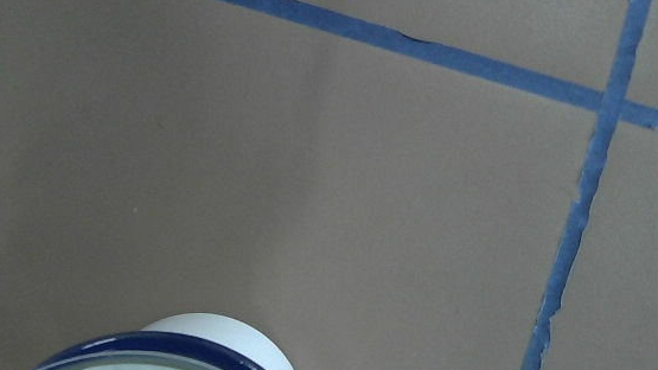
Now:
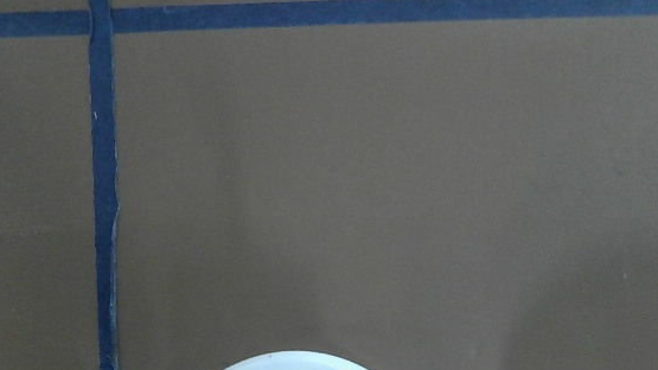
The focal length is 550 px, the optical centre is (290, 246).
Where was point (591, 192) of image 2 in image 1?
[127, 131]
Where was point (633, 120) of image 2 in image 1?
[182, 84]
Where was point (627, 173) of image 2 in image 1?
[163, 126]
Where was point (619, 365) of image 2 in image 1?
[104, 278]
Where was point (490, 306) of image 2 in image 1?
[15, 195]
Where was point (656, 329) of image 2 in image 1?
[144, 259]
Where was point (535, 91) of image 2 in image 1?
[109, 34]
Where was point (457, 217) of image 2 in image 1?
[11, 115]
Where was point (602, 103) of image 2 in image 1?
[161, 62]
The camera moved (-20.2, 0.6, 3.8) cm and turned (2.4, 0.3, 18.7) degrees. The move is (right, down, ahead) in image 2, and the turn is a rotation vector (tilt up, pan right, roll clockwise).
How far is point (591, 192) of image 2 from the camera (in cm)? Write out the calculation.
In image 1: (127, 131)
Lens distortion: small
With the camera's turn undone = (127, 131) rotated by (-2.4, -0.3, -18.7) degrees = (100, 213)
Disparity in x = 100 − 591 = -491 px
Pixels from centre = 100 − 290 = -190 px
Depth = (focal length × move right − pixels from centre × move ahead) ÷ disparity = (550 × (-20.2) − (-190) × 3.8) ÷ (-491) = (-11110 − (-722)) ÷ (-491) = -10388 ÷ (-491) = 21.2 cm
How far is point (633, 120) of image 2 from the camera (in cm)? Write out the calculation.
In image 1: (182, 84)
Lens distortion: small
With the camera's turn undone = (182, 84) rotated by (-2.4, -0.3, -18.7) degrees = (138, 151)
Disparity in x = 138 − 633 = -495 px
Pixels from centre = 138 − 290 = -152 px
Depth = (focal length × move right − pixels from centre × move ahead) ÷ disparity = (550 × (-20.2) − (-152) × 3.8) ÷ (-495) = (-11110 − (-577.6)) ÷ (-495) = -10532.4 ÷ (-495) = 21.3 cm
